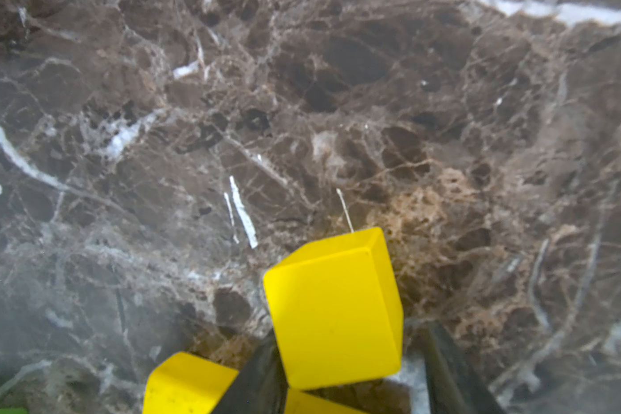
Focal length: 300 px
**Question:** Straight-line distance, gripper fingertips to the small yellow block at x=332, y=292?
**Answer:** Estimated at 1.2 in.

